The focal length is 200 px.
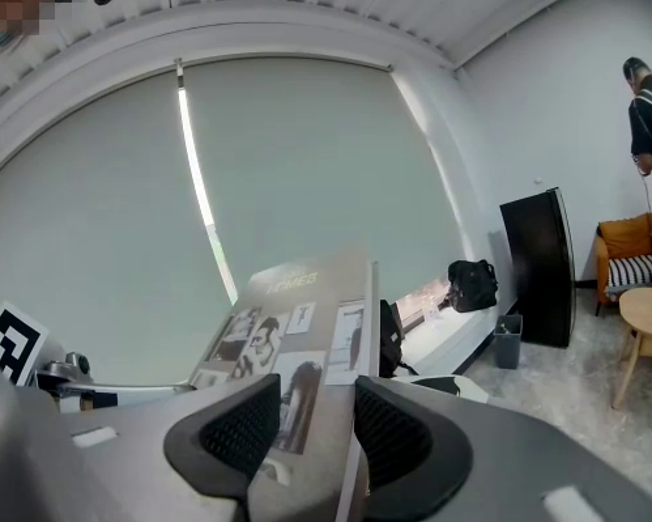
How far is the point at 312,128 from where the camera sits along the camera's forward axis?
108.7cm

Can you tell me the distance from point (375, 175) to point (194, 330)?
1336mm

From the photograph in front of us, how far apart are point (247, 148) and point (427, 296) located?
145.3 centimetres

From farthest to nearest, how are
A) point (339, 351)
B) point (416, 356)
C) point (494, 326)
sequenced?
point (494, 326) > point (416, 356) > point (339, 351)

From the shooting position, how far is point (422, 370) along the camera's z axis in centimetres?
94.2

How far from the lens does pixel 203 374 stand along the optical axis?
0.130 m

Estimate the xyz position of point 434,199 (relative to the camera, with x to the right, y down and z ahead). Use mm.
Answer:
(845, -488, 1430)

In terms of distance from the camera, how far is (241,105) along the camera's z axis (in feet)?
3.082

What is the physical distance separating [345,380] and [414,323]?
4.711 ft

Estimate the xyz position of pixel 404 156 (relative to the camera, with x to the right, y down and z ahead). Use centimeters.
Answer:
(58.2, -78.1, 135.2)

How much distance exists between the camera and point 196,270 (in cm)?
79.8

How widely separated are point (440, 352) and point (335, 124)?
153.7cm

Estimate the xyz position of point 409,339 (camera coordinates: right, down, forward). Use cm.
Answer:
(55.1, 50.5, 118.7)

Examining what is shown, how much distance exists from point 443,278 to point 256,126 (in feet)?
5.308

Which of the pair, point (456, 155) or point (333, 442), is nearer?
point (333, 442)

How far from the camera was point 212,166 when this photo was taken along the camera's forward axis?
2.828 ft

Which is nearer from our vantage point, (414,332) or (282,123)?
(282,123)

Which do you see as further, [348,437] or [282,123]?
[282,123]

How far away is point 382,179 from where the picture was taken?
1236mm

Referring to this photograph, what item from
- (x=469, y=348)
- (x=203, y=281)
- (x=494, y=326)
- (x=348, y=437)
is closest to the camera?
(x=348, y=437)

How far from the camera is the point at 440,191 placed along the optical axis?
147.8 cm

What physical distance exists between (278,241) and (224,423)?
933mm

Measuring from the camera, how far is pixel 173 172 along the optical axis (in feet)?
2.582
